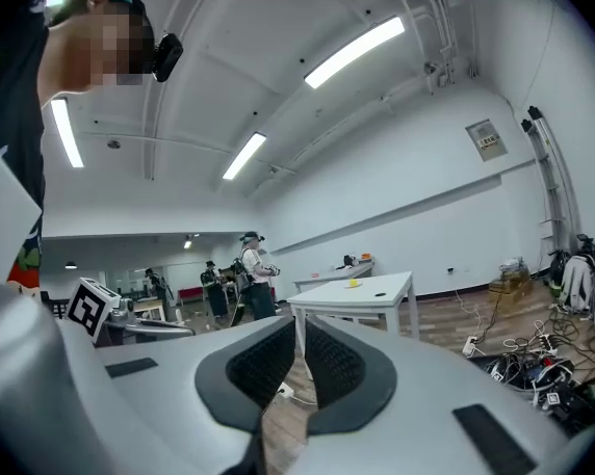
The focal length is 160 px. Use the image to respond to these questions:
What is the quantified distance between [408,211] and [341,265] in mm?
1527

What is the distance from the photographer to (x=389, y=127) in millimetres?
2046

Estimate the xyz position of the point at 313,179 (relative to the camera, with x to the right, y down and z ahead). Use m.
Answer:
(0.342, -1.236, 3.211)

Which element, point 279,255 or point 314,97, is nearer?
point 314,97

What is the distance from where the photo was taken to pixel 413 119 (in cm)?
176.0

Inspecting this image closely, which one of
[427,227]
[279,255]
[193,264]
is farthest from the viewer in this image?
[193,264]

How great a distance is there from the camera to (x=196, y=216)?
3.293 metres

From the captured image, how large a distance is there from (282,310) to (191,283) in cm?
376.3

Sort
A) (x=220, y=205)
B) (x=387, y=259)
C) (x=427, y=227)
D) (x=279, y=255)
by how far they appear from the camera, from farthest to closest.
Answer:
(x=279, y=255) → (x=220, y=205) → (x=387, y=259) → (x=427, y=227)

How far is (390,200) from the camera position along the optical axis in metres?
2.197

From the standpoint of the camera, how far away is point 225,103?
179.7 cm

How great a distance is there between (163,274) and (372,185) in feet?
21.447

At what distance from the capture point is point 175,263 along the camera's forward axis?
4.732 m

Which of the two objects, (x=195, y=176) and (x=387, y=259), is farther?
(x=195, y=176)

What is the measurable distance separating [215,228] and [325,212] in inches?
101.97

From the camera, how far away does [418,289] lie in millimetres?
2009

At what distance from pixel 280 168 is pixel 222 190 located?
1.814 meters

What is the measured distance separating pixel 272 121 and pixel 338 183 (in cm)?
157.4

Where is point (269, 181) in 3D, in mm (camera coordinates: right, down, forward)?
(-668, -1362, 3663)

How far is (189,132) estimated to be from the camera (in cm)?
207.5

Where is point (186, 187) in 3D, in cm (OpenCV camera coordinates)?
(-265.3, -119.5, 323.0)

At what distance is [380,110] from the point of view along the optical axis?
204.0 centimetres

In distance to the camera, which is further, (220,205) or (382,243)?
(220,205)
